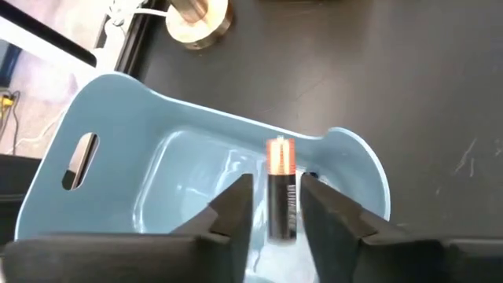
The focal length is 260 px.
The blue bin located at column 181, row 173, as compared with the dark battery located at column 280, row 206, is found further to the left in the image.
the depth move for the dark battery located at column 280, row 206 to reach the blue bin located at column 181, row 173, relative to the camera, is farther
